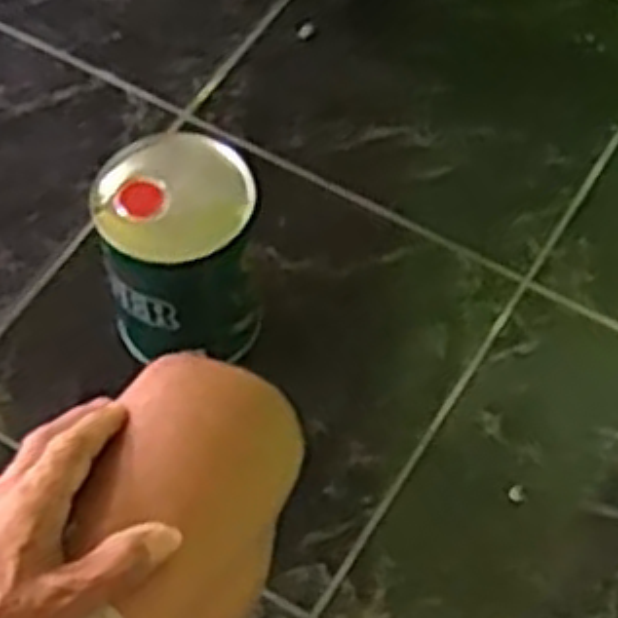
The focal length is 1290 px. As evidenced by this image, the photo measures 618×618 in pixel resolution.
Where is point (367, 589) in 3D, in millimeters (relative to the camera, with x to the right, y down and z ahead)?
(37, 179, 818)

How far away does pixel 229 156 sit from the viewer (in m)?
0.834

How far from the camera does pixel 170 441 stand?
608mm

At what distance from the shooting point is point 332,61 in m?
1.054

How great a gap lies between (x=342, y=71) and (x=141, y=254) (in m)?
0.325

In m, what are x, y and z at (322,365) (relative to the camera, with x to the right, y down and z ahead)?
(0.010, 0.039, 0.894)

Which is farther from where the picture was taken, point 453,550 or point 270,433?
point 453,550

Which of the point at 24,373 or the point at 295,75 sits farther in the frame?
the point at 295,75

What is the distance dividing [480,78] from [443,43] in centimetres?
4.8

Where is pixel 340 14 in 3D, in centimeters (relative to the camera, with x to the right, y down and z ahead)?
(2.6, -24.1, 107.2)

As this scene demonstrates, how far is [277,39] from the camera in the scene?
3.491 ft

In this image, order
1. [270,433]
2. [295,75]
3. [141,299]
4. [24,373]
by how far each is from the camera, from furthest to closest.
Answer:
[295,75]
[24,373]
[141,299]
[270,433]

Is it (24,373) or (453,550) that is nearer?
(453,550)

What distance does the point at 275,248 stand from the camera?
0.954 m

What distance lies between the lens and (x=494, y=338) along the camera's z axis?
35.96 inches

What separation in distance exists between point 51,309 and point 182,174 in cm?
17.8

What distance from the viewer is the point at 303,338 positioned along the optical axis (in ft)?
2.971

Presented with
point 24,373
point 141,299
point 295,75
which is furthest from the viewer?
point 295,75

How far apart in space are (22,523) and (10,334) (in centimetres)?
40.2

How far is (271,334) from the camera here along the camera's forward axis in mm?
900

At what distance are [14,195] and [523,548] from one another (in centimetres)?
45.7

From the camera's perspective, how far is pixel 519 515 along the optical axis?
844mm

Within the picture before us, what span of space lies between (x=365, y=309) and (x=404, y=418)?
89 mm
